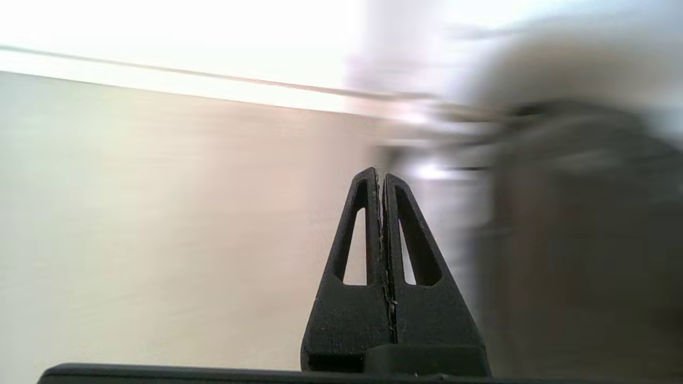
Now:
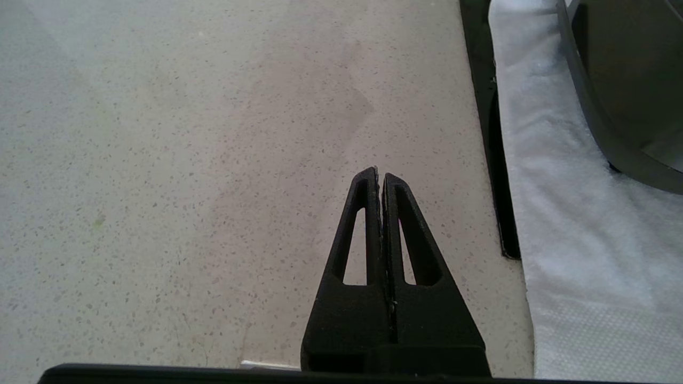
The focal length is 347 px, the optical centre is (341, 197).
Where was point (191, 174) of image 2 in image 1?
out of view
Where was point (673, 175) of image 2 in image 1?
out of view
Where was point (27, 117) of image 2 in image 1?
out of view
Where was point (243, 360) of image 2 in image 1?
out of view
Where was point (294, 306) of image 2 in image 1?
out of view
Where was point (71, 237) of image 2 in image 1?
out of view
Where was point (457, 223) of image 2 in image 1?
out of view
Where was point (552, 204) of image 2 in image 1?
out of view
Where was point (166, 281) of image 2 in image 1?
out of view
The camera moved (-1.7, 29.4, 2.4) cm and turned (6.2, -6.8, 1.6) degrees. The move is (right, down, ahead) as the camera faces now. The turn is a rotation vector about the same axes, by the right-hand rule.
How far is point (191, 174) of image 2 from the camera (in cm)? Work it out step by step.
Match in image 1: out of view, so can't triangulate
Estimated depth ≈ 33.5 cm
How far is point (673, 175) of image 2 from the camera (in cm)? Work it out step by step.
Match in image 1: out of view, so can't triangulate
Estimated depth ≈ 28.7 cm
